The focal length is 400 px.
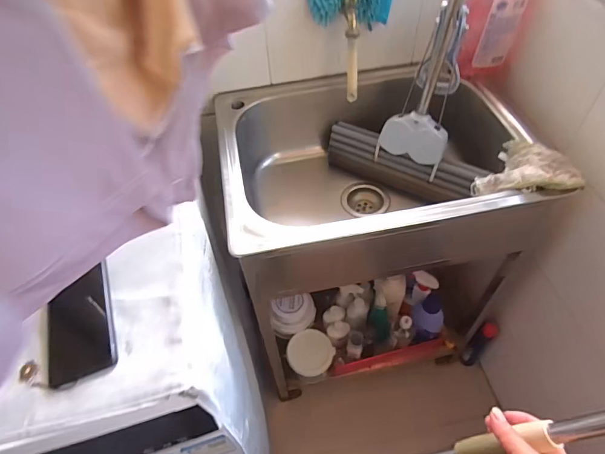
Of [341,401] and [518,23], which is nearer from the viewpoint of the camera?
[518,23]

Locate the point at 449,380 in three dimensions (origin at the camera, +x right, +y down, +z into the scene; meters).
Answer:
(0.457, 0.476, 1.255)

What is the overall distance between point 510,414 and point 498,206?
33.1cm

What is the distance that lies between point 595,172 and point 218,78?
0.731m

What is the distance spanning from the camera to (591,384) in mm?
806

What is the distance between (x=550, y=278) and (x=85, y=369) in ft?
2.903

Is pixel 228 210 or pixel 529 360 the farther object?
pixel 529 360

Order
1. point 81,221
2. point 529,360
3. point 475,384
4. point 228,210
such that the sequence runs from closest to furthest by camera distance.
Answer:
point 81,221, point 228,210, point 529,360, point 475,384

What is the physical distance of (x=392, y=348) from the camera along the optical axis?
1.125 metres

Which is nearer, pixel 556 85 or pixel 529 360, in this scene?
pixel 556 85

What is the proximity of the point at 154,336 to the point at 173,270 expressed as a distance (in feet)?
0.295

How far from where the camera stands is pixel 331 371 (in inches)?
44.83

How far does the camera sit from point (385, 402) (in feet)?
4.182

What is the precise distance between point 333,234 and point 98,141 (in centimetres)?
50.7

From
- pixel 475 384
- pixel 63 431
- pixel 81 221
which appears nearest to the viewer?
pixel 81 221

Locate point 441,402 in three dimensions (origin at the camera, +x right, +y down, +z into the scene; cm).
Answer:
(43.5, 55.1, 126.8)

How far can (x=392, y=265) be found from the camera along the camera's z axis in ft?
3.516

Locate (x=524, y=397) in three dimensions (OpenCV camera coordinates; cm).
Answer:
(56.5, 43.4, 103.1)

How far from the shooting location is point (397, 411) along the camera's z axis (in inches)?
50.35

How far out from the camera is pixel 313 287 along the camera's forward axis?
41.73 inches

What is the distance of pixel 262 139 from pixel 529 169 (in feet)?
1.718

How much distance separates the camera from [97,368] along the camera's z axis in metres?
0.458

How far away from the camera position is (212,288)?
0.628 m
